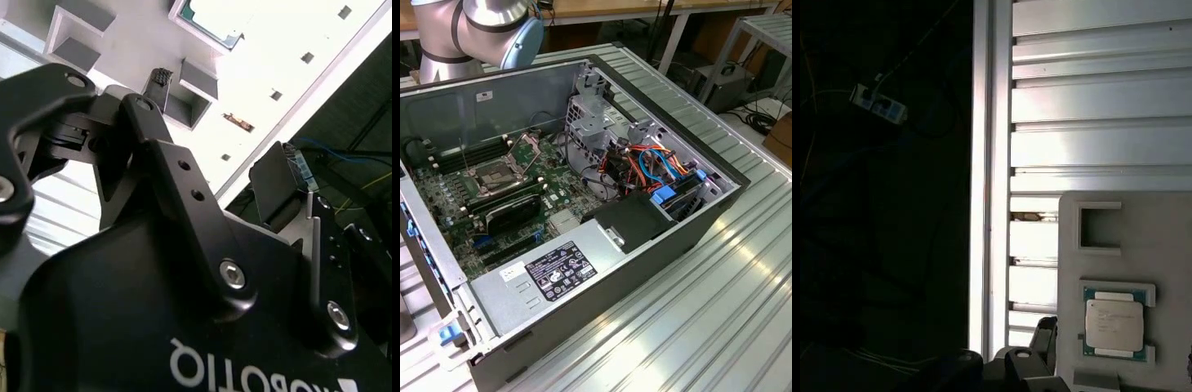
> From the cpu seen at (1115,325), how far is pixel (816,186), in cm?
128.9 centimetres
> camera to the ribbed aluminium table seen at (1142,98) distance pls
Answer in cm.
29.2 centimetres
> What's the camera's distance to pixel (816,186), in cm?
130.6 centimetres
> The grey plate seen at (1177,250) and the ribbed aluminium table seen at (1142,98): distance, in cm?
12.6 centimetres
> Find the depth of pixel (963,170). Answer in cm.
116.7 centimetres
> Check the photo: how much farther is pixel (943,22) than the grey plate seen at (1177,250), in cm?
93.9 centimetres
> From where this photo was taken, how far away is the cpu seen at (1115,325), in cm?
27.0 centimetres
